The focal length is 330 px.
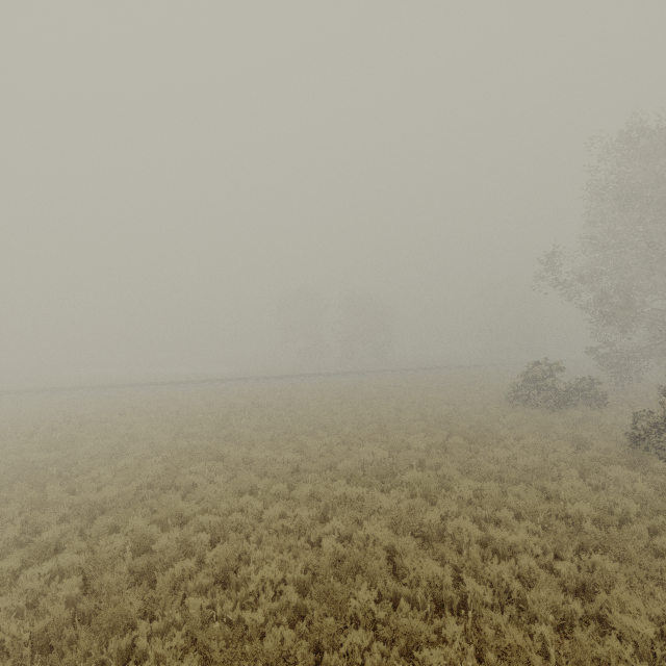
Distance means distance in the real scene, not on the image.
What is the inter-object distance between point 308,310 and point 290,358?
74.3 feet

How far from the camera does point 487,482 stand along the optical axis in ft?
31.2

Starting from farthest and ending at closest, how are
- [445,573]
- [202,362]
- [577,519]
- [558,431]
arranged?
1. [202,362]
2. [558,431]
3. [577,519]
4. [445,573]

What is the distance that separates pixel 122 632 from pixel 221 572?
65.5 inches

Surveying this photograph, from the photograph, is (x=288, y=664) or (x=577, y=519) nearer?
(x=288, y=664)

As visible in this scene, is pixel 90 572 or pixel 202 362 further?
pixel 202 362

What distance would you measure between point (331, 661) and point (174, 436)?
13.9 metres

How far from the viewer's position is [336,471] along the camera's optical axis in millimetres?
10648

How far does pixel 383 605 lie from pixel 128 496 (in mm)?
7171

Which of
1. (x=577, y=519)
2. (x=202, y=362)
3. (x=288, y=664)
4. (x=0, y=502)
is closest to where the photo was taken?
(x=288, y=664)

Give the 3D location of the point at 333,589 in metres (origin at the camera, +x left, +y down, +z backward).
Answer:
(-0.01, 4.12, -5.35)

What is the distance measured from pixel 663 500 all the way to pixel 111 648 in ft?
40.8

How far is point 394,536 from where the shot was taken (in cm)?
743

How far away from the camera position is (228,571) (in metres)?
6.11

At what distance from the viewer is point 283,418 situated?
17969mm

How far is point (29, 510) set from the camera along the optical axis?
858 centimetres

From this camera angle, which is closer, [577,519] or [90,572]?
[90,572]

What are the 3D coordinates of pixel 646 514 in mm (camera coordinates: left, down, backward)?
(-7707, 4460, -8180)

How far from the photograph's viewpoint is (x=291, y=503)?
893cm

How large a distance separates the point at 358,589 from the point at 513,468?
7238mm

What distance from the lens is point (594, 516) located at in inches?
305

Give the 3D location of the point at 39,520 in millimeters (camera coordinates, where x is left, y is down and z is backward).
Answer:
(6904, 4411, -7820)
